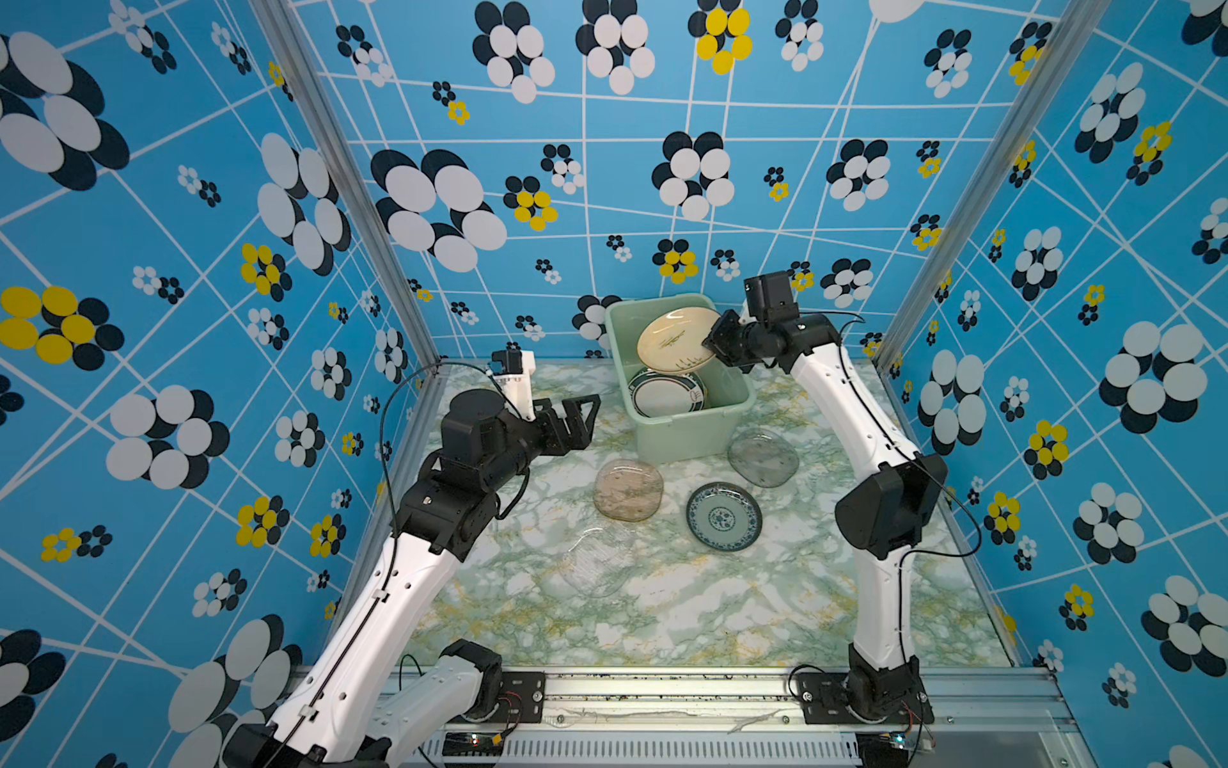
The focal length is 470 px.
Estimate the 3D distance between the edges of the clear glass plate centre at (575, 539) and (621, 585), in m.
0.124
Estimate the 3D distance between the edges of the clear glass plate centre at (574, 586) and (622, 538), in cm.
12.4
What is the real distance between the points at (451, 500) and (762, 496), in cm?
68.6
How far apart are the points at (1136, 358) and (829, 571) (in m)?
0.548
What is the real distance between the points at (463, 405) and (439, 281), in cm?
69.2
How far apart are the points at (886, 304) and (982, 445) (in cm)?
38.0
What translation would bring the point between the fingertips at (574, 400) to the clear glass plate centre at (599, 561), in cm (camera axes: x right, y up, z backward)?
2.4, -30.4, -20.3
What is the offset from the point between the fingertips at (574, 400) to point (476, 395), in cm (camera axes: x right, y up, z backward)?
-8.7, 0.5, 17.7
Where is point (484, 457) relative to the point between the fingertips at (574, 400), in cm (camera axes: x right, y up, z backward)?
-7.8, -6.2, 17.9
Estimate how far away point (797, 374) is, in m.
0.638
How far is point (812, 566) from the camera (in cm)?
88.8
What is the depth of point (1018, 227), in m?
0.855
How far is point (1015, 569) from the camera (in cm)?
84.1
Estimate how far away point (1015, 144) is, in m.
0.814
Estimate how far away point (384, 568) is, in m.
0.446
